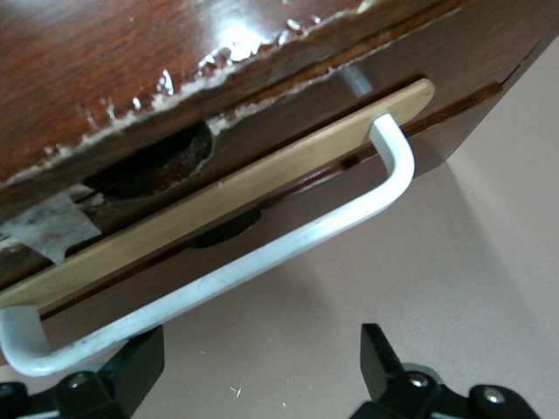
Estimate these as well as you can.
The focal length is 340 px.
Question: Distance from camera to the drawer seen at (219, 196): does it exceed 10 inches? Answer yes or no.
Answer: No.

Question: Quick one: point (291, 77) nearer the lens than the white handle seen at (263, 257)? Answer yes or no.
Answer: Yes.

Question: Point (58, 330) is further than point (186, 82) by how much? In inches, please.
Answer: Roughly 4.2 inches.

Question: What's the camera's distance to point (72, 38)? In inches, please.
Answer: Estimated at 3.3 inches.

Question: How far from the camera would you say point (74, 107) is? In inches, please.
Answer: Estimated at 3.1 inches.

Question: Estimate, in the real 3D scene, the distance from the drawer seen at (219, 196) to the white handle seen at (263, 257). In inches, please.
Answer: It comes to 1.1 inches.

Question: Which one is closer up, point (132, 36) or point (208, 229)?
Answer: Point (132, 36) is nearer the lens.

